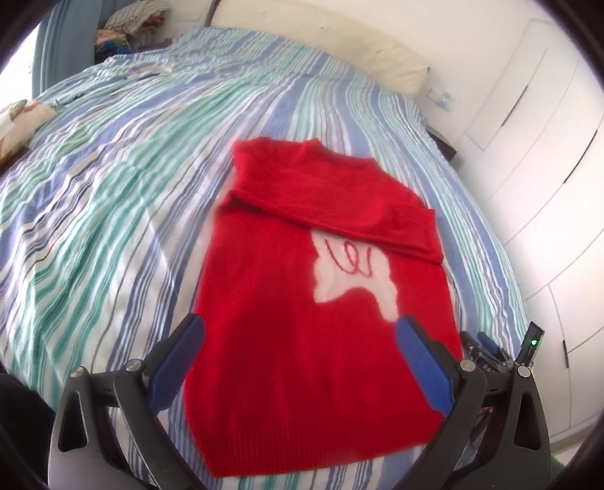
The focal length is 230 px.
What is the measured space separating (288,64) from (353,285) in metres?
1.32

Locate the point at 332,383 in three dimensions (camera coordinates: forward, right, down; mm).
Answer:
(186, 31, 122)

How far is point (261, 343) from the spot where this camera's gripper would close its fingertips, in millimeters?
80

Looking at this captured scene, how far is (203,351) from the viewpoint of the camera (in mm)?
166

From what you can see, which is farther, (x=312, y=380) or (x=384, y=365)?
(x=384, y=365)

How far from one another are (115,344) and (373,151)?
1.969 feet

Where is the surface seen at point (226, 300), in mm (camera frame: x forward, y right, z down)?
(201, -65, 45)

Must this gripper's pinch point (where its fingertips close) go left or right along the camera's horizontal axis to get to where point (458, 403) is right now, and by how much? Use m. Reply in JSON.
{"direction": "right", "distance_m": 0.048}

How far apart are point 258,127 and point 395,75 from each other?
1.45 meters

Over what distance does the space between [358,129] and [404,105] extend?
37.45 inches

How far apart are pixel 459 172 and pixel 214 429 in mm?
2107

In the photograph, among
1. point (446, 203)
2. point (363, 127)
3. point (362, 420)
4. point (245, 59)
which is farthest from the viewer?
point (245, 59)

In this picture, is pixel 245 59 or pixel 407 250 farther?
pixel 245 59

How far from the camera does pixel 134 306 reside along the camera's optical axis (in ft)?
0.54

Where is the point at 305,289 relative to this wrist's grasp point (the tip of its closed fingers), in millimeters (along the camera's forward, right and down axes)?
(107, 8, 6)

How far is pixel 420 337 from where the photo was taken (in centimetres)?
8.3

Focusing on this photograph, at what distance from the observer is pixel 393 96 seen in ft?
3.88

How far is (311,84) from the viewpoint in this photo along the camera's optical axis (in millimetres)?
893

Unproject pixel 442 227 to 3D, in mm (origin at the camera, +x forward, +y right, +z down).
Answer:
(442, 318, -50)

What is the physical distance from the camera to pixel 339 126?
0.56m

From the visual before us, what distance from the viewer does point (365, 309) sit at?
0.803ft

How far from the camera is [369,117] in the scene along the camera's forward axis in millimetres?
821

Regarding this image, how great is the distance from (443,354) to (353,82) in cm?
147.6

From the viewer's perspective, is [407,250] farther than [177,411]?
Yes

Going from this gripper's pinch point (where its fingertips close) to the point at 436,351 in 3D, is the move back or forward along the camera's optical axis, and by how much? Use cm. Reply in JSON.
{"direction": "back", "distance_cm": 5.8}

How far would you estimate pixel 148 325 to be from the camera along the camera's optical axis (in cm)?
16.0

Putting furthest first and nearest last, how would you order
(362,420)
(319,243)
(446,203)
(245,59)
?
1. (245,59)
2. (446,203)
3. (319,243)
4. (362,420)
